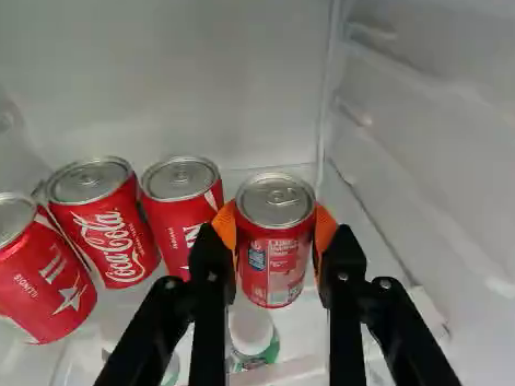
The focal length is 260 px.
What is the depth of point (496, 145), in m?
0.156
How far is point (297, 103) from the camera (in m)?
0.359
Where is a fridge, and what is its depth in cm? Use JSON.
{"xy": [434, 90], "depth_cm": 19.7}
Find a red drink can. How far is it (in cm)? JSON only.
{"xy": [92, 194], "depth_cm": 17.4}
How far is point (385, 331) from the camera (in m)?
0.115
